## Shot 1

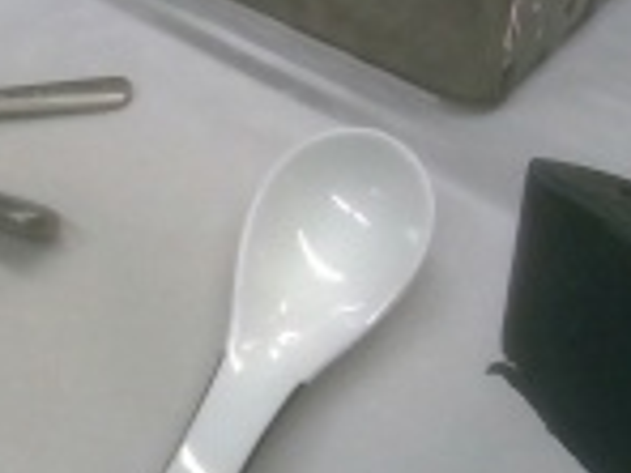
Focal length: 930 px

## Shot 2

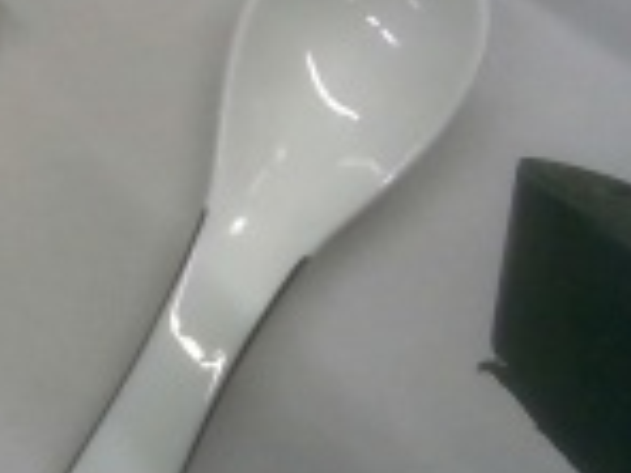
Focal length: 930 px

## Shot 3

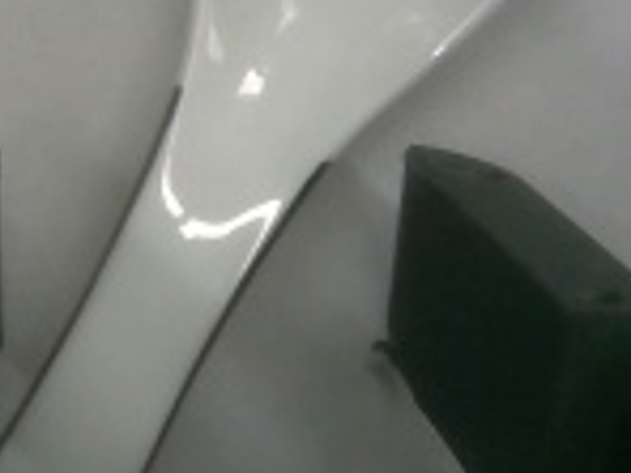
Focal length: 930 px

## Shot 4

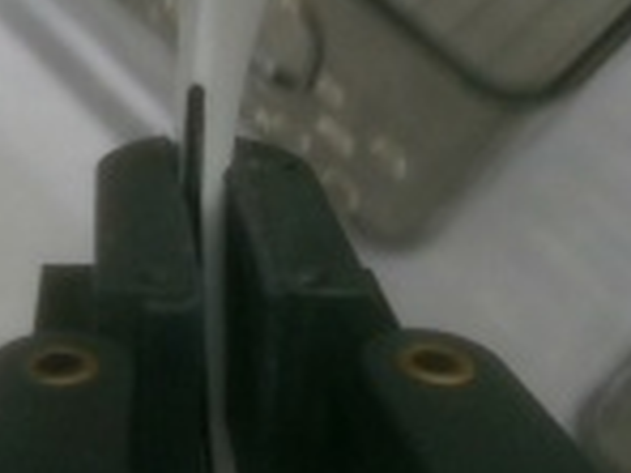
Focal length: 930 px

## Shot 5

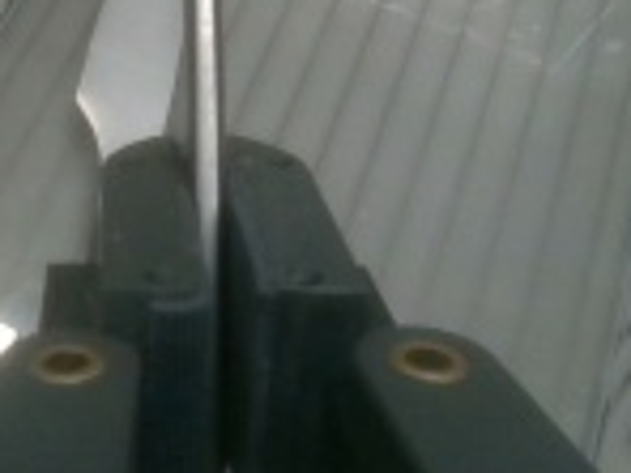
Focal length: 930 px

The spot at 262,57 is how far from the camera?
8.6 in
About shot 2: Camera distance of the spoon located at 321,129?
7.0 in
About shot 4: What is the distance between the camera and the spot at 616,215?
8.7 in
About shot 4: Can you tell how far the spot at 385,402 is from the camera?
2.7 in
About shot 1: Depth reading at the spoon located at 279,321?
8.7 in
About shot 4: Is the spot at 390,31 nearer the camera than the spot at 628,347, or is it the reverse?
The spot at 390,31
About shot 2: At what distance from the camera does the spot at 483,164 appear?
7.1 in
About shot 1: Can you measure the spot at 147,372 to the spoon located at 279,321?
1.3 in
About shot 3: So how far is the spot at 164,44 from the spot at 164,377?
1.7 in
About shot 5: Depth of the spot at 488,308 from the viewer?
8.2 in
